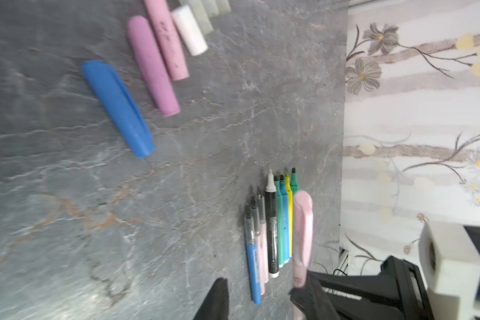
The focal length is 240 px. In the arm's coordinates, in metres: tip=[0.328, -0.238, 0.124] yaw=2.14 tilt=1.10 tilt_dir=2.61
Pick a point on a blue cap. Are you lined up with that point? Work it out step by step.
Blue cap: at (119, 108)
Going straight down, the gripper lands at: (111, 236)
Error right in the image: about 0.000 m
Error up in the image: about 0.074 m
Image right, in the arm's axes = (cos(yaw), sin(yaw)) = (cos(2.14), sin(2.14)) = (-0.539, 0.842)
Image up, in the arm's axes = (-sin(yaw), cos(yaw)) = (-0.842, -0.539)
Move = error right * image right + error up * image up = 0.000 * (-0.539, 0.842) + 0.074 * (-0.842, -0.539) = (-0.062, -0.040) m
Target = tip + move = (0.328, -0.238) + (-0.062, -0.040) = (0.266, -0.278) m
Length of the move = sqrt((-0.062)^2 + (-0.040)^2) = 0.074 m
Lined up (within 0.02 m)? 0.074 >= 0.02, so no
